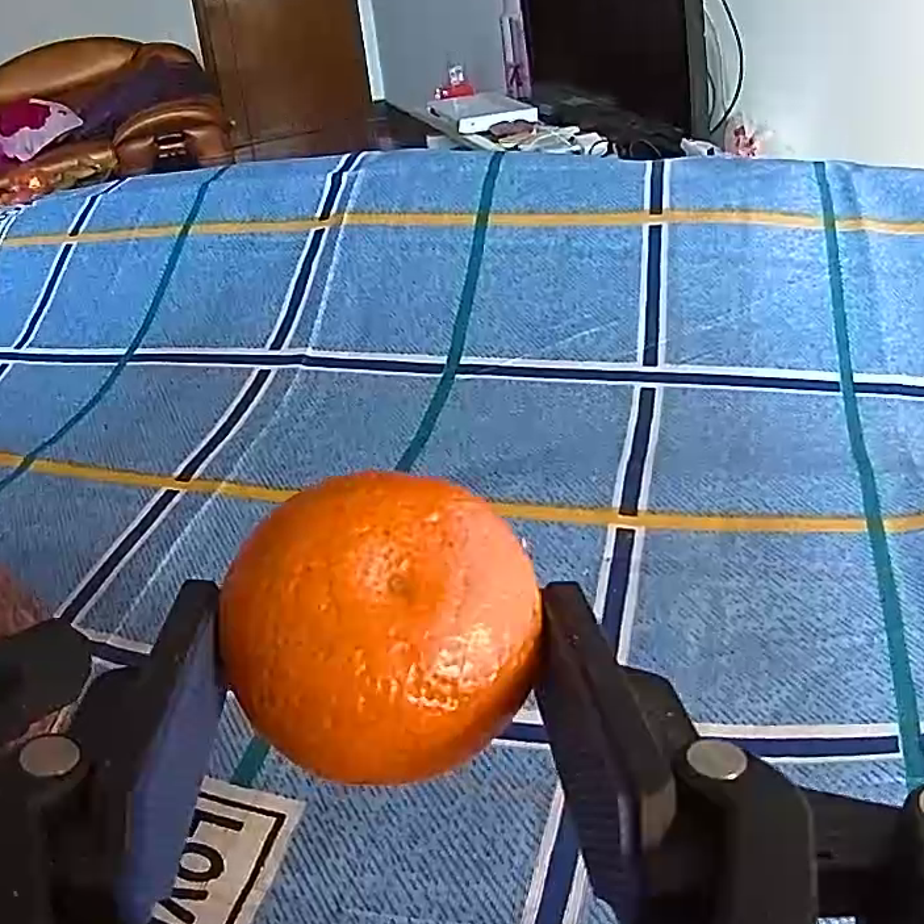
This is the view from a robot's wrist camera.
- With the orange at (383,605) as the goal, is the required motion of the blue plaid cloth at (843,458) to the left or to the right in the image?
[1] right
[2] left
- [2]
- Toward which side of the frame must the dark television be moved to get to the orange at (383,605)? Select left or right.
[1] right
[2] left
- [2]
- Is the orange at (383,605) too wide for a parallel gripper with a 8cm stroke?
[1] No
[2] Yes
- [1]
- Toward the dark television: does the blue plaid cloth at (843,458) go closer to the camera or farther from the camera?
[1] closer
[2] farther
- [2]
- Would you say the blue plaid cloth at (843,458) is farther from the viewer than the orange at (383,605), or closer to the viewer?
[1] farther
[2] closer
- [1]
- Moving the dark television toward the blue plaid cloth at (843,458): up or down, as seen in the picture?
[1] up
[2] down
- [2]
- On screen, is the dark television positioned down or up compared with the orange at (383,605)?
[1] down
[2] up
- [2]
